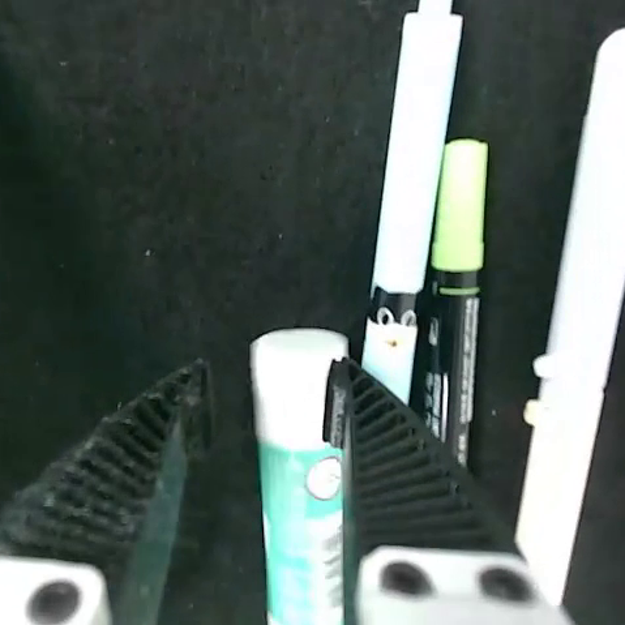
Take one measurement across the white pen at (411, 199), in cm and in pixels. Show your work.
Physical span ≈ 1.1 cm
Opposite edges: (383, 196), (435, 202)
Span in pixels = sqrt((435 - 383)^2 + (202 - 196)^2) = 52 px
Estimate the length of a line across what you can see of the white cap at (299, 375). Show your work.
Physical span ≈ 2.7 cm
Opposite edges: (299, 329), (299, 449)
Span in pixels = 449 - 329 = 120 px
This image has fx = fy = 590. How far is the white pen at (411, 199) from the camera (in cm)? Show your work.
Depth = focal length * physical span / span in pixels = 590 * 1.1 / 52 = 12.5 cm
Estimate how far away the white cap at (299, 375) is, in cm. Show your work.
Depth = focal length * physical span / span in pixels = 590 * 2.7 / 120 = 13.3 cm
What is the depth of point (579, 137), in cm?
12.4
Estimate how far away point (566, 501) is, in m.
0.138
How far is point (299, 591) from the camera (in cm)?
13.7
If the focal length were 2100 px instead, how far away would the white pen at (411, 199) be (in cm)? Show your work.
Depth = focal length * physical span / span in pixels = 2100 * 1.1 / 52 = 44.4 cm
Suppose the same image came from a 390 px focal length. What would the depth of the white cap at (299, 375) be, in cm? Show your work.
Depth = focal length * physical span / span in pixels = 390 * 2.7 / 120 = 8.8 cm
